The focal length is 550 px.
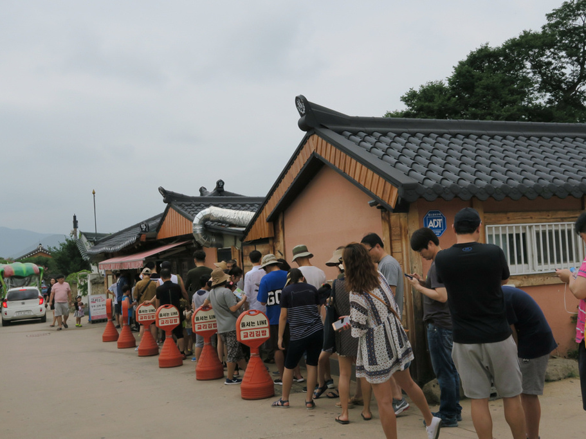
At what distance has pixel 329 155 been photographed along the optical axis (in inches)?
321

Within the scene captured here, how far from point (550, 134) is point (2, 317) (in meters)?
21.3

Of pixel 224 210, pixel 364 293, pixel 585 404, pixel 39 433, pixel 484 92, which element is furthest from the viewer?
pixel 484 92

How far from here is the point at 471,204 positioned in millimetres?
7039

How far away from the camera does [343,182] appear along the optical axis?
841cm

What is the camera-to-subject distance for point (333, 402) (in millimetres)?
6811

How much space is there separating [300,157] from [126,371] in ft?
16.3

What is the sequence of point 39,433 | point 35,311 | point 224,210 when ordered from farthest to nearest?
point 35,311
point 224,210
point 39,433

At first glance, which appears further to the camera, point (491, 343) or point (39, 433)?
point (39, 433)

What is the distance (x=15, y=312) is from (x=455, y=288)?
2229 cm

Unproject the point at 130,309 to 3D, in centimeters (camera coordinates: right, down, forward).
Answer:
(-437, 242, 1483)

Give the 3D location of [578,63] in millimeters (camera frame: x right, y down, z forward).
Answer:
(15685, -8585, 29741)

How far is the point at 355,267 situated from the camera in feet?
16.1

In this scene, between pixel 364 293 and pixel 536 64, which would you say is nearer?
pixel 364 293

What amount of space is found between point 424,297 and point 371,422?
1.43 metres

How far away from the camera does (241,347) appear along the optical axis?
8544mm

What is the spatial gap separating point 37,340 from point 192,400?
34.7 ft

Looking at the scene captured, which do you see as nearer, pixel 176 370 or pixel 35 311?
pixel 176 370

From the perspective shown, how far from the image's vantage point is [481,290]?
401 centimetres

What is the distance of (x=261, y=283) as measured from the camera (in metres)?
7.75

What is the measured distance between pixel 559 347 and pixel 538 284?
973 millimetres

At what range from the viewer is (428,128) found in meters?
9.29

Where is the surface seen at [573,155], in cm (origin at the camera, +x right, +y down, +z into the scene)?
(445, -101, 860)
